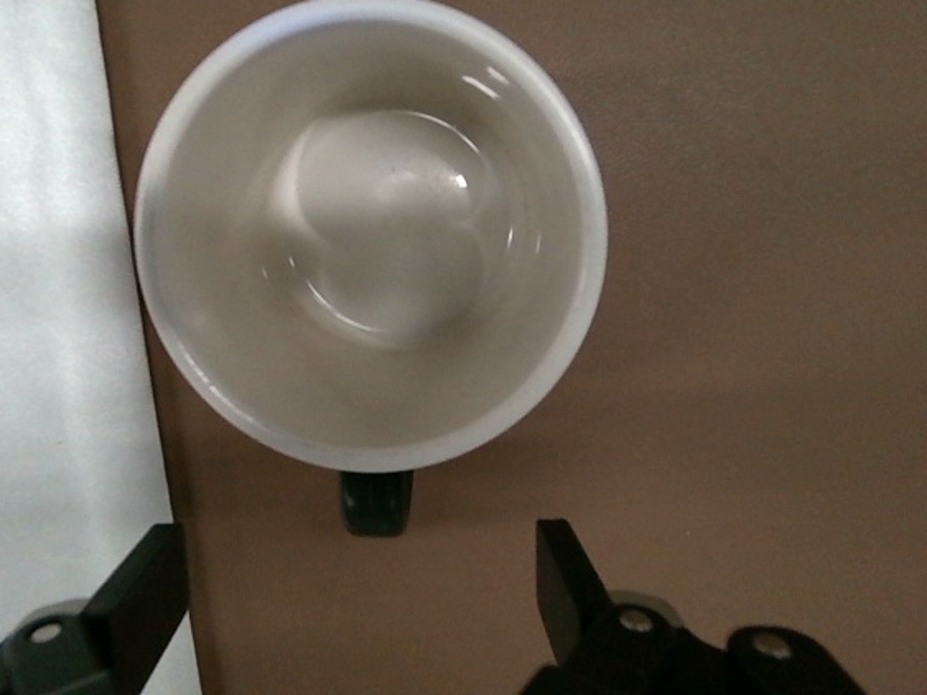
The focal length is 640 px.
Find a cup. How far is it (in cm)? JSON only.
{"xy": [372, 234], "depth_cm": 20.8}
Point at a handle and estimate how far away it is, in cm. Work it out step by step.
Position in the image: (376, 498)
Opposite edges: (341, 503), (409, 503)
Span in the image = 409 − 341 = 68 px
Physical span ≈ 1.8 cm
Depth = focal length × physical span / span in the image = 640 × 1.8 / 68 = 16.9 cm
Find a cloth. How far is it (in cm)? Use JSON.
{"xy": [22, 480], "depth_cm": 23.6}
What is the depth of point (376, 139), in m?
0.201
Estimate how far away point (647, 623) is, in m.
0.104
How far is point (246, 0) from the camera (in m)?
0.203
